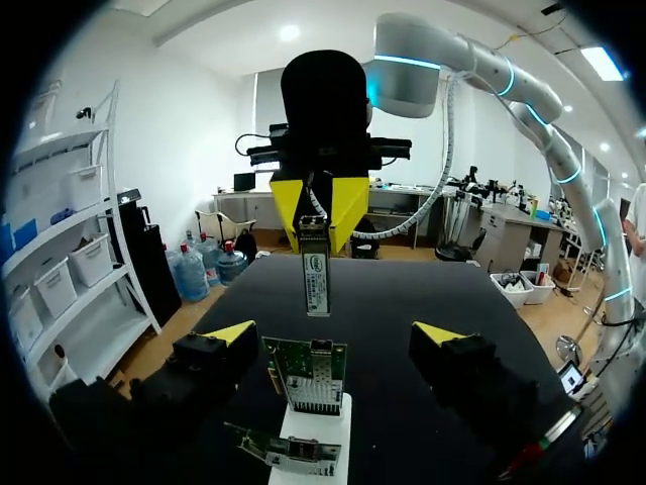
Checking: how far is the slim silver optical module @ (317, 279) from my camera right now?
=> Depth: 0.11 metres.
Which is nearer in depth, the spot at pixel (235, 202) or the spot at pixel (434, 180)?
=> I'd say the spot at pixel (434, 180).
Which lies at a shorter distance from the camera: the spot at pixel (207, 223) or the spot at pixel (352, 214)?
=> Closer: the spot at pixel (352, 214)
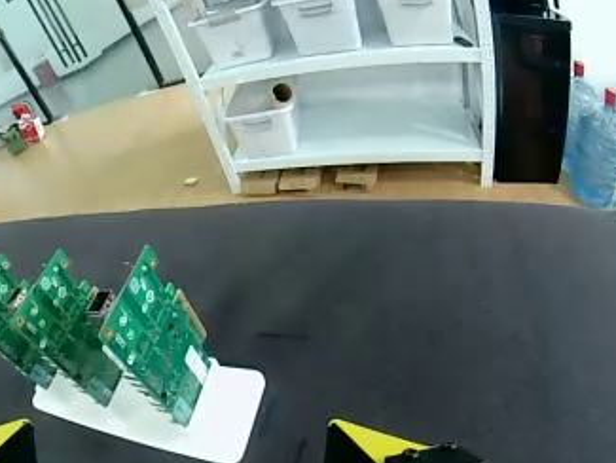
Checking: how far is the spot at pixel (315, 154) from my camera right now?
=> Depth: 1.63 metres.
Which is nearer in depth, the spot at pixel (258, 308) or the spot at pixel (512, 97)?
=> I'd say the spot at pixel (258, 308).
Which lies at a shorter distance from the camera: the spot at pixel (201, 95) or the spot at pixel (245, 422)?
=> Closer: the spot at pixel (245, 422)
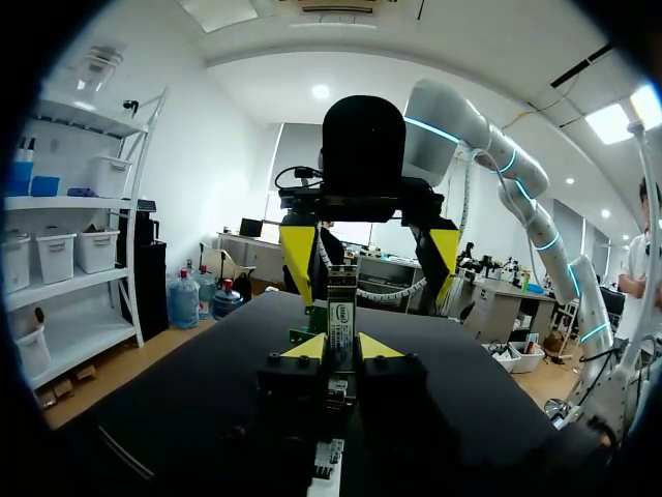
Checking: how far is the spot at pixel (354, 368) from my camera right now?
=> Depth: 0.10 metres.
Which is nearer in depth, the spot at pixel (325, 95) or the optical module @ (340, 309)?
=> I'd say the optical module @ (340, 309).
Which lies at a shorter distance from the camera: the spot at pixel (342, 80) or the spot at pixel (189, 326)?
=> Closer: the spot at pixel (189, 326)
